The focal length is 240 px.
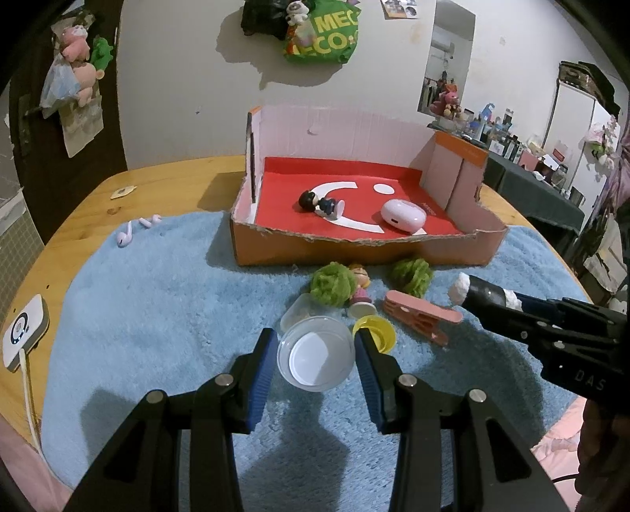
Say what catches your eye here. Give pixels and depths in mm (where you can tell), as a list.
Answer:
- clear plastic cup (315, 357)
- cardboard box (355, 244): 175 mm

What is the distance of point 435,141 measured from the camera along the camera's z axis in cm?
33.2

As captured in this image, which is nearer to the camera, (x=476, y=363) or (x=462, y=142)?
(x=476, y=363)

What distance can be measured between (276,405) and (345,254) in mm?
121

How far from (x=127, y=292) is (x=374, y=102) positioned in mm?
1391

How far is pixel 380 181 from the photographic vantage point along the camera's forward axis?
0.367 m

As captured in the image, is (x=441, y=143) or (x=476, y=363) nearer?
(x=476, y=363)

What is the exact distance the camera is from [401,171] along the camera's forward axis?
14.45 inches

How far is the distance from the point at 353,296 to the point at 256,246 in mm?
83

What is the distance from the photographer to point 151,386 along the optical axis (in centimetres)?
11.4

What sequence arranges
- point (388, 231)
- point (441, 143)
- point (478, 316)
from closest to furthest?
point (478, 316), point (388, 231), point (441, 143)

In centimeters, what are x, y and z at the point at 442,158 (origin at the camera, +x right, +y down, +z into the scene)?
(19.8, -15.6, 32.0)

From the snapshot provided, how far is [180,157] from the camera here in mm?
1189

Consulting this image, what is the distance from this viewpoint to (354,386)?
134mm

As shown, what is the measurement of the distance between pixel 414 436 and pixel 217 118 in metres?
1.423

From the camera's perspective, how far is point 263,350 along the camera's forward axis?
9.6cm

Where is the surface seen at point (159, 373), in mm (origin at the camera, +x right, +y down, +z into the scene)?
(-103, 76, 122)

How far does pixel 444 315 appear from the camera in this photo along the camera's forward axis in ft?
0.489
